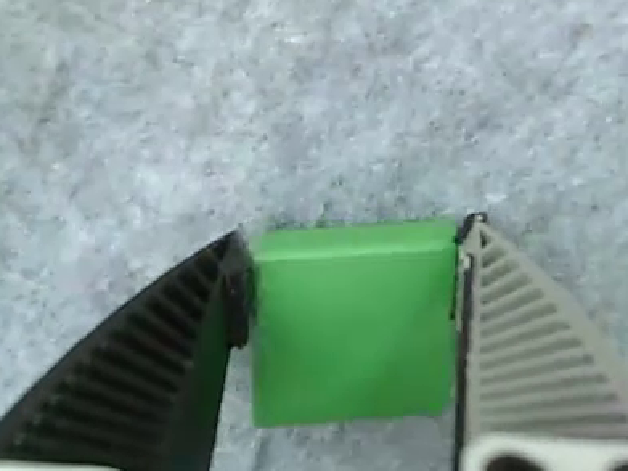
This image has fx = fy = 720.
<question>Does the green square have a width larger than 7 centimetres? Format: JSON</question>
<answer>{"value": false}</answer>
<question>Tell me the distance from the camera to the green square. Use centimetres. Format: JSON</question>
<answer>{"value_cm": 12.5}</answer>
